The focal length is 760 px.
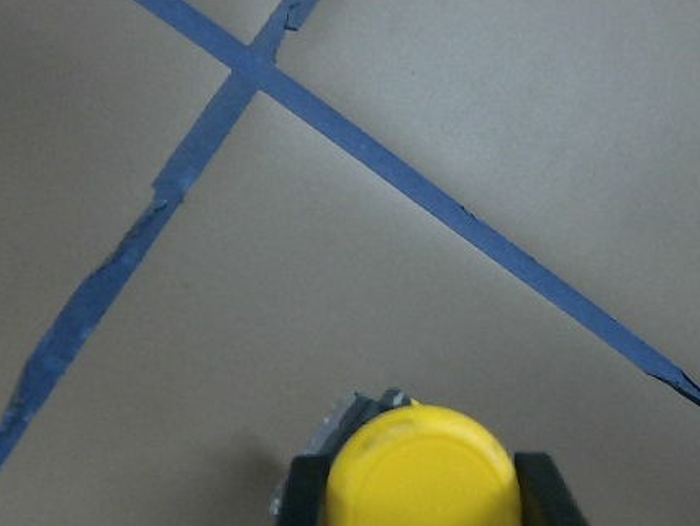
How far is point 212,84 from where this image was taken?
23.6cm

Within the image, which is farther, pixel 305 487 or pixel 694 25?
pixel 694 25

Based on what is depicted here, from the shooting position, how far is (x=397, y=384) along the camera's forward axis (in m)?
0.249

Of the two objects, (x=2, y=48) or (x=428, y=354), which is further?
(x=428, y=354)

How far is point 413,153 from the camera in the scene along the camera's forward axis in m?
0.263

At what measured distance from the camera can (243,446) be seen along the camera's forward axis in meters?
0.227

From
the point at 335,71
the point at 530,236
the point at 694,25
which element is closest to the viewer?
the point at 335,71

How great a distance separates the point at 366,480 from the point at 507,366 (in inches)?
5.31

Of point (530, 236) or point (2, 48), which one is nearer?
point (2, 48)

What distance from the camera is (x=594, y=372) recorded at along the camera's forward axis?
281mm

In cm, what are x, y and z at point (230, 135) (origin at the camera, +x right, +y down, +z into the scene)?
(-3.7, -4.0, 23.7)

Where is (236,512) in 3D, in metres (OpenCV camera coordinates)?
(-0.032, 0.072, 0.224)

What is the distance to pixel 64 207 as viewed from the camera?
21.5cm

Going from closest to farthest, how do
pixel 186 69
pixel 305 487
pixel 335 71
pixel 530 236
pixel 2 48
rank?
pixel 305 487 → pixel 2 48 → pixel 186 69 → pixel 335 71 → pixel 530 236

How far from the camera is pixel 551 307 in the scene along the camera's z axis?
0.277m

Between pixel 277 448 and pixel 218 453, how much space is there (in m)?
0.018

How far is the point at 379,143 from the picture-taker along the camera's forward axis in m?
0.256

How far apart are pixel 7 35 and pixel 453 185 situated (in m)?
0.148

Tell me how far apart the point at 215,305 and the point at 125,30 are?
0.286 ft

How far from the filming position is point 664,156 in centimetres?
30.9

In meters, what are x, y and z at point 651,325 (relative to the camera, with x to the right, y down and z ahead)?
(0.117, 0.024, 0.295)

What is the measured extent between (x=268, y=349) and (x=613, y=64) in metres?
0.184

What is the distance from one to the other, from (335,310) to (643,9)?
192mm
